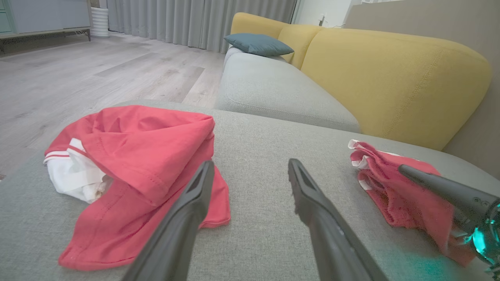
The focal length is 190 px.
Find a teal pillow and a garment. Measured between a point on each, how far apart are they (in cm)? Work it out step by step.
Teal pillow: pixel (258, 44), depth ≈ 156.3 cm
Garment: pixel (148, 143), depth ≈ 18.1 cm
Gap across the image ≈ 87.5 cm
Depth gap = 156.3 - 18.1 = 138.2 cm
Straight-line distance = √(gap across the image² + depth gap²) = √(87.5² + 138.2²) = 163.6 cm
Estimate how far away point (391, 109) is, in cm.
66.4
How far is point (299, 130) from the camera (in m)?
0.44
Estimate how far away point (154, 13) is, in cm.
301.0
